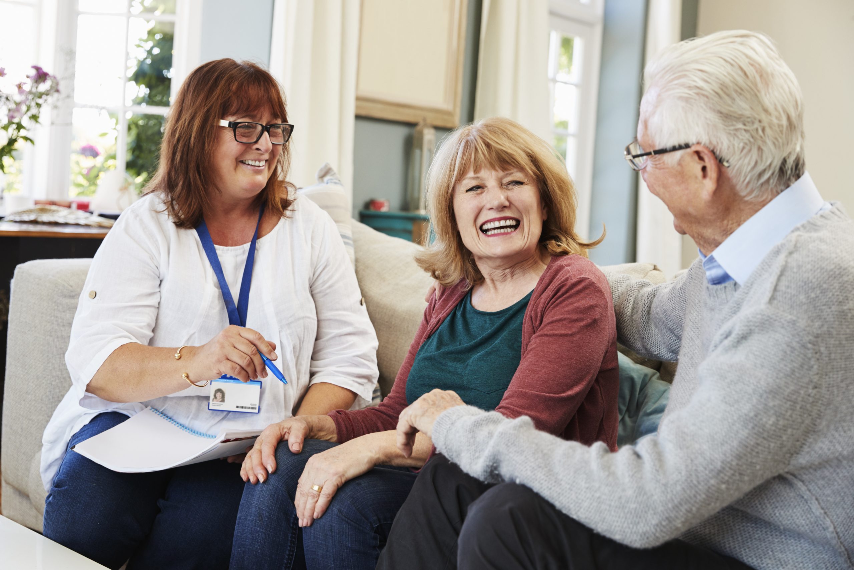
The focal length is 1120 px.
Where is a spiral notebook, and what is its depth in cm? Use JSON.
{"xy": [160, 443], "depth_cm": 168.6}
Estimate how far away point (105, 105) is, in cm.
314.1
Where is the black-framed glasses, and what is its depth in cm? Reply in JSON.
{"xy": [643, 156], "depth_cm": 139.8}
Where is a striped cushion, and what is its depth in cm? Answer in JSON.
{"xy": [333, 203], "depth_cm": 221.7}
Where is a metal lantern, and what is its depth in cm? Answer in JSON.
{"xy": [420, 166], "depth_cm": 358.5}
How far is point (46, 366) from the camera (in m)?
1.899
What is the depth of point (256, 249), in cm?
181.9
